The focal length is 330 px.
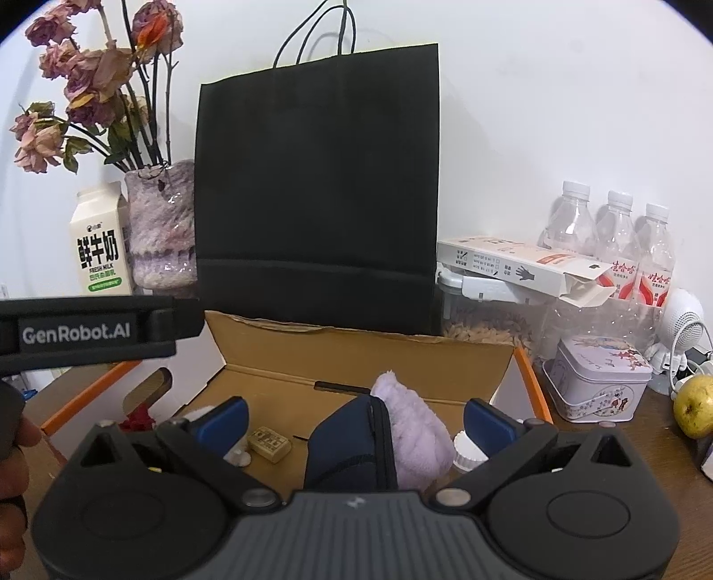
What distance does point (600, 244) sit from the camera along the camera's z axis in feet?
0.968

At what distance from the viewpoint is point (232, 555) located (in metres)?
0.039

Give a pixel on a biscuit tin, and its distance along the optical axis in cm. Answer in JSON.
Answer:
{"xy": [597, 384], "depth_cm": 24.5}

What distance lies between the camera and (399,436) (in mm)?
198

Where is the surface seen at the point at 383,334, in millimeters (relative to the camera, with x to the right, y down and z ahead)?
(23, 12, 295)

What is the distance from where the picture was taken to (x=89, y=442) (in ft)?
0.199

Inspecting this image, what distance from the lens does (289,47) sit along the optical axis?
30.7cm

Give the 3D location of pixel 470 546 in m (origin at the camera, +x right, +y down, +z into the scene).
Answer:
(0.018, 0.036, 0.042)

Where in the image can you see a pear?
(693, 411)

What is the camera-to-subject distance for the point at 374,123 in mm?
233

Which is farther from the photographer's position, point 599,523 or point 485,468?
point 485,468

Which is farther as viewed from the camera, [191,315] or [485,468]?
[191,315]

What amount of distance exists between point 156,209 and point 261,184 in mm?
134

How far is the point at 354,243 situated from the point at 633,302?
324 mm

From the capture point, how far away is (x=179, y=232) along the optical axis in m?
0.324

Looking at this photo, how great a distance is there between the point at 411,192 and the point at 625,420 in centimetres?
31.9

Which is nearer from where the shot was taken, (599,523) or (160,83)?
(599,523)

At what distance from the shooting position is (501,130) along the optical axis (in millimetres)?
301

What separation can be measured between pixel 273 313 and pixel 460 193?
0.243m
